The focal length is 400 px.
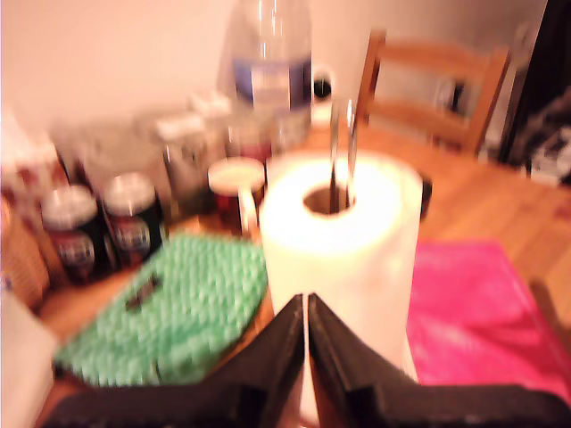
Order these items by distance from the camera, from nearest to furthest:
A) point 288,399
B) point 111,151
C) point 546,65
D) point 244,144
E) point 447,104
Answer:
point 288,399 → point 111,151 → point 244,144 → point 546,65 → point 447,104

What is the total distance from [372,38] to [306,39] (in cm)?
27.7

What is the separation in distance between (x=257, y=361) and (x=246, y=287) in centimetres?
36.4

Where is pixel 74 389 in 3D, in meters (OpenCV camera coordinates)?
(-0.215, 0.169, 0.401)

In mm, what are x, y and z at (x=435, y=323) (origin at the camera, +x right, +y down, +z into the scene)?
(161, 116, 451)

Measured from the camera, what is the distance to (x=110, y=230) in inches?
19.76

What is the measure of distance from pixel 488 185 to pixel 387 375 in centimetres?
68.9

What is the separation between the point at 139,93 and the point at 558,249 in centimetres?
70.3

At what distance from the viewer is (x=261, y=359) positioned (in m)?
0.090

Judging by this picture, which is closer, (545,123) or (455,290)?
(455,290)

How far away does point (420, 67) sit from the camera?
2.964 ft

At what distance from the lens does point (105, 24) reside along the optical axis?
639 mm

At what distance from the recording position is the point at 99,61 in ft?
2.150

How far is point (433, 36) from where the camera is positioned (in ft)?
4.137

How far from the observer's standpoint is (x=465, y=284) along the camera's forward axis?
0.498 m

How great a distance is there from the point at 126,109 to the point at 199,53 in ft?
0.568

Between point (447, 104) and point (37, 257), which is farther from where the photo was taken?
point (447, 104)

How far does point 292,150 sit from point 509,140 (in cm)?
82.4

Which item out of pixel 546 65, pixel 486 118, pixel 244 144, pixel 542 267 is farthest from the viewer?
pixel 546 65

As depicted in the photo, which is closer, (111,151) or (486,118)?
(111,151)

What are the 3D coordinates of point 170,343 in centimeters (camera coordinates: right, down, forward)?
(-11.7, 12.1, 39.2)

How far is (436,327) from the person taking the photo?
447 millimetres

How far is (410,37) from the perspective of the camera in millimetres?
1190
